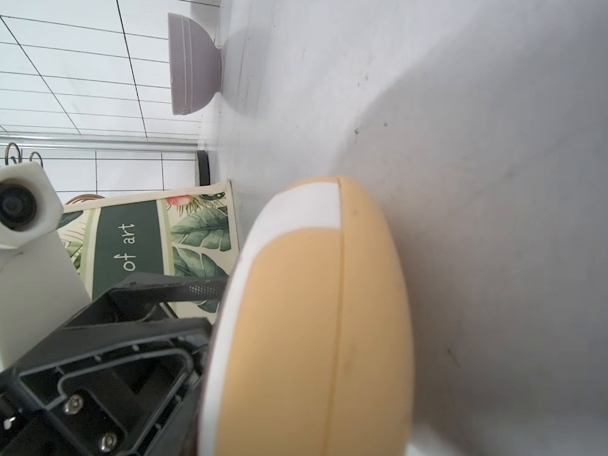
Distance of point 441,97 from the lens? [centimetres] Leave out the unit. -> 8.2
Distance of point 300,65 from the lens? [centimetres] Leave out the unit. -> 16.2
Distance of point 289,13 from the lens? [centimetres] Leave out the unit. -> 17.1
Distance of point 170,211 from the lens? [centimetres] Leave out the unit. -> 33.8
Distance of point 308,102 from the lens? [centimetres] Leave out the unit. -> 15.7
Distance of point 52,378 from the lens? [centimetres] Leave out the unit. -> 11.2
